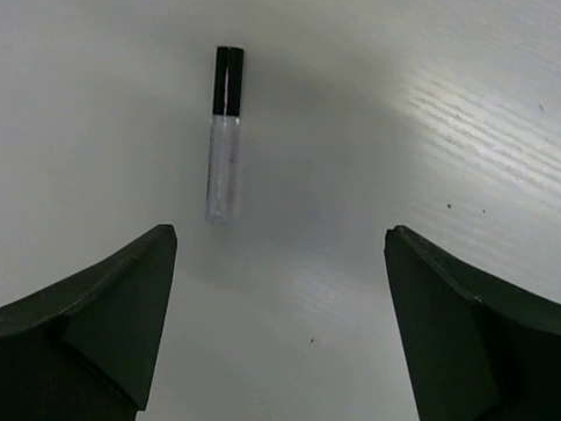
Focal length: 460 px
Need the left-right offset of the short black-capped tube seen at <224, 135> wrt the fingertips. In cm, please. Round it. 3 to the left
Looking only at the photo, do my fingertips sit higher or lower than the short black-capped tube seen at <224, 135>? lower
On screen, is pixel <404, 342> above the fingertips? no
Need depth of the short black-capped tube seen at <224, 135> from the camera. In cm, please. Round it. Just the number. 23
